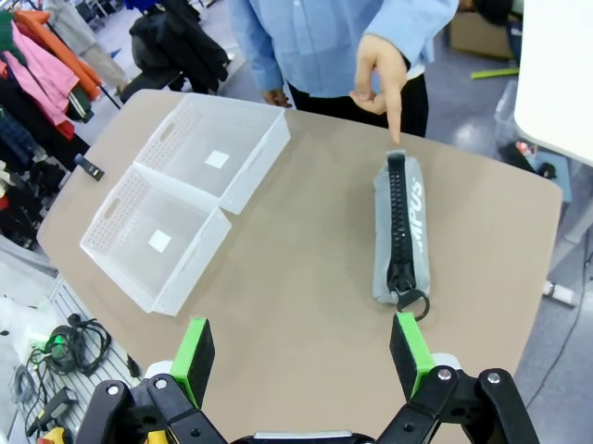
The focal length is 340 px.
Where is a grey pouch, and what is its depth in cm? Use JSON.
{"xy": [402, 270], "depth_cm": 38.6}
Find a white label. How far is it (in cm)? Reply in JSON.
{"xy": [217, 159], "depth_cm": 68.7}
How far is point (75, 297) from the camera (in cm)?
84.2
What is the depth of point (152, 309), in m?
0.484
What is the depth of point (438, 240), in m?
0.470
